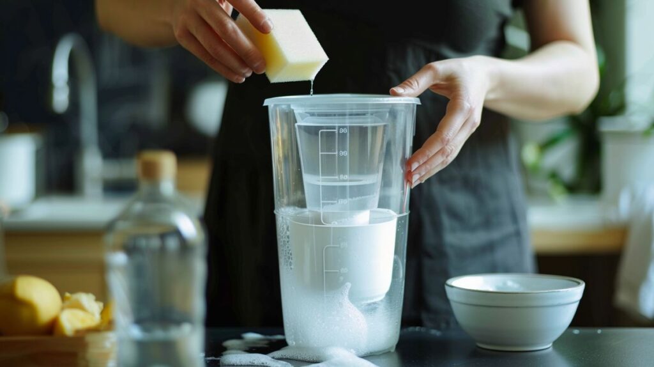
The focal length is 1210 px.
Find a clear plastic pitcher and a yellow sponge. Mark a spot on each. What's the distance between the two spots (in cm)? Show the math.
Clear plastic pitcher: pixel (341, 216), depth ~ 126.9 cm
Yellow sponge: pixel (287, 46), depth ~ 129.7 cm
Difference across the image ~ 18.9 cm
Depth difference = 129.7 - 126.9 = 2.8 cm
Total distance = sqrt(difference across the image**2 + depth difference**2) = sqrt(18.9**2 + 2.8**2) = 19.1 cm
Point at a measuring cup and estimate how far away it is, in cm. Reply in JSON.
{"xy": [342, 162], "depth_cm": 128.6}
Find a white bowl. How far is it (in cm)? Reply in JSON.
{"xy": [515, 309], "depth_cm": 126.4}
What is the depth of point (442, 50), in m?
1.591
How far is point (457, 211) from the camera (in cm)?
161.8
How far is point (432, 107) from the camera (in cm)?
160.0
